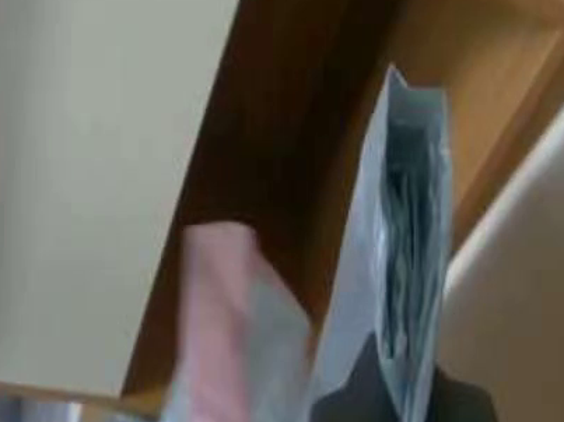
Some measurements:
Query: ok so the point at x=143, y=102 and the point at x=407, y=24, which one is further away from the camera in this shot
A) the point at x=407, y=24
B) the point at x=143, y=102
Result: A
Query: Please determine how far apart the point at x=350, y=83 and the point at x=343, y=169 are.
A) 7.2 centimeters
B) 18.6 centimeters
C) 29.9 centimeters
D) 11.6 centimeters
Result: A
Query: Can you tell how far the point at x=350, y=83 is from the camera?
A) 17.7 centimeters
B) 8.6 centimeters
C) 36.4 centimeters
D) 75.1 centimeters
Result: D
Query: Checking: how far is the point at x=368, y=34 from my camera right now?
A) 39.2 centimeters
B) 21.2 centimeters
C) 134.1 centimeters
D) 72.5 centimeters
Result: D
Query: Looking at this photo, what's the depth of the point at x=41, y=316?
A) 53.1 centimeters
B) 13.9 centimeters
C) 103.7 centimeters
D) 27.1 centimeters
Result: A
Query: what is distance of the point at x=302, y=164 to the camera
A) 83.4 centimeters
B) 57.2 centimeters
C) 121.7 centimeters
D) 39.2 centimeters
Result: A
Query: I want to know how far the point at x=302, y=164 is from the point at x=368, y=34.
A) 16.0 centimeters
B) 7.5 centimeters
Result: A
Query: depth from camera for the point at x=343, y=169
A) 39.4 centimeters
B) 73.8 centimeters
Result: B
